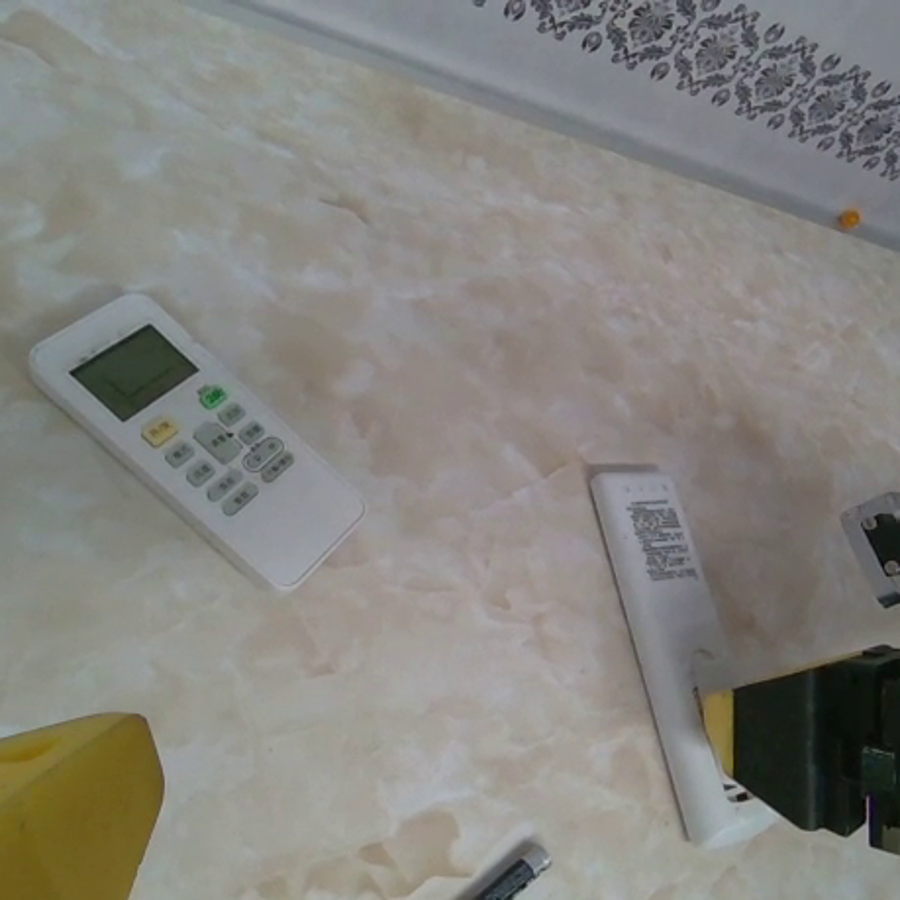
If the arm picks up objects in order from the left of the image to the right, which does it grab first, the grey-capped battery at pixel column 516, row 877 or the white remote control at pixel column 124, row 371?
the white remote control
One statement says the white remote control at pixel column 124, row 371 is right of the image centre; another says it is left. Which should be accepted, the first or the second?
the second
